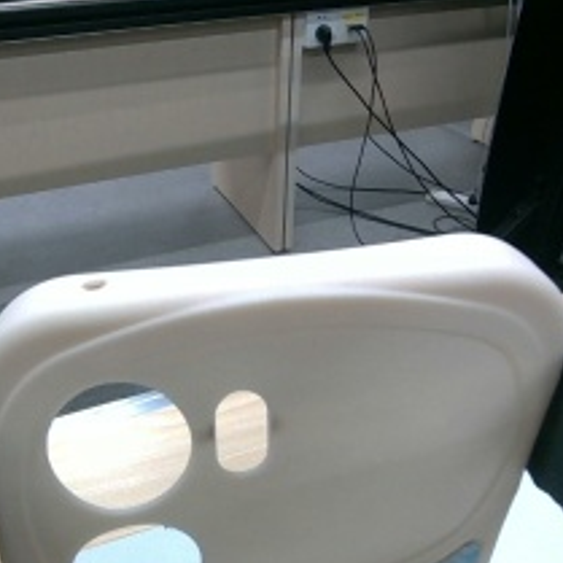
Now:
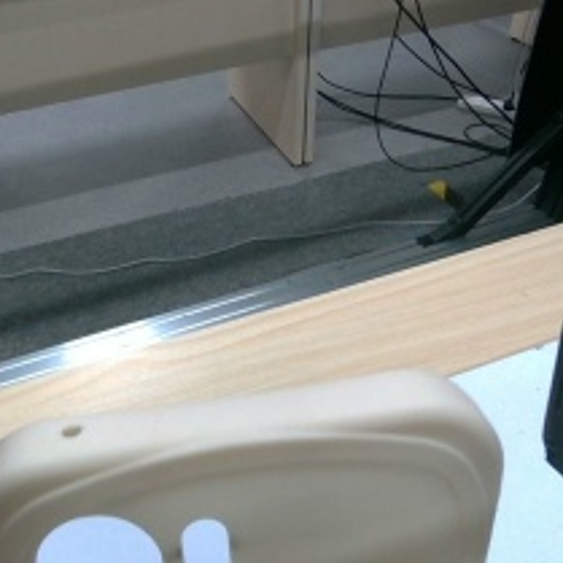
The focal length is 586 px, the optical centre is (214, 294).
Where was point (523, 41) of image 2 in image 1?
[484, 143]
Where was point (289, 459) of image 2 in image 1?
moved
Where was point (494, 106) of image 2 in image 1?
[458, 201]
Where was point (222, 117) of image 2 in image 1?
[206, 205]
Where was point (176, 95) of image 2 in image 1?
[163, 184]
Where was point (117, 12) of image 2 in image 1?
[112, 109]
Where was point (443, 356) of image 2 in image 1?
hidden
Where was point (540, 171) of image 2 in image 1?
hidden
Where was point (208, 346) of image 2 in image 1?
hidden
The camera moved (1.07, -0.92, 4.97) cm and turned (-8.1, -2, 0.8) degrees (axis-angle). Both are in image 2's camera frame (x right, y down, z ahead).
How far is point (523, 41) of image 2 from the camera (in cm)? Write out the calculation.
Same point in image 1: (484, 143)
Lens distortion: small
Corrected for the turn = (484, 143) rotated by (8.1, 2, -0.8) degrees = (521, 43)
Shift in x = 521 − 523 = -2 px, too small to triangulate
Estimated depth ≈ 215.8 cm
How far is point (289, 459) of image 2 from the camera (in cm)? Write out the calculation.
Same point in image 1: it moved, so can't triangulate
Estimated depth ≈ 6.9 cm
